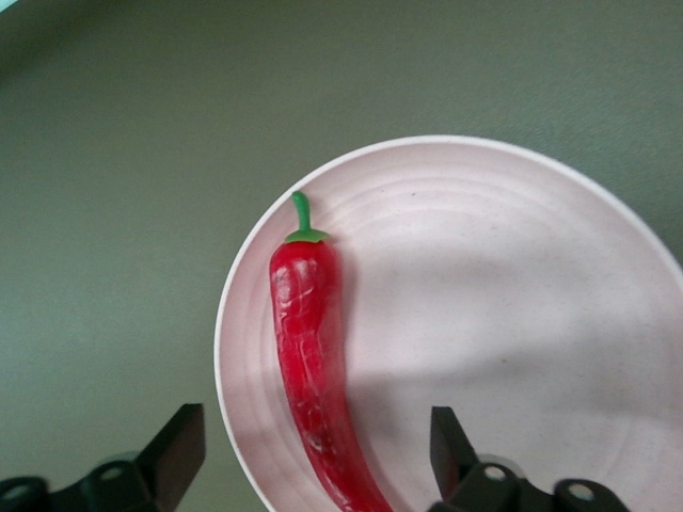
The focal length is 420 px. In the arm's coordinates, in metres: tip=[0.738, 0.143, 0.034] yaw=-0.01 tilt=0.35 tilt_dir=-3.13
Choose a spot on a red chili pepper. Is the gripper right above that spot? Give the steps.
Red chili pepper: at (304, 264)
Where the gripper would land: (334, 399)
Error right in the picture ~ -0.011 m
Error up in the picture ~ 0.060 m
Picture right, in the arm's axes = (cos(yaw), sin(yaw)) = (cos(-0.01), sin(-0.01)) = (1.000, -0.010)
Picture up, in the arm's axes = (-sin(yaw), cos(yaw)) = (0.010, 1.000)
Move = error right * picture right + error up * picture up = -0.011 * (1.000, -0.010) + 0.060 * (0.010, 1.000) = (-0.010, 0.060) m
New position = tip + move = (0.738, 0.143) + (-0.010, 0.060) = (0.728, 0.203) m
Distance to move = sqrt((-0.010)**2 + 0.060**2) = 0.061 m
Lined up (within 0.02 m)? 0.061 >= 0.02, so no
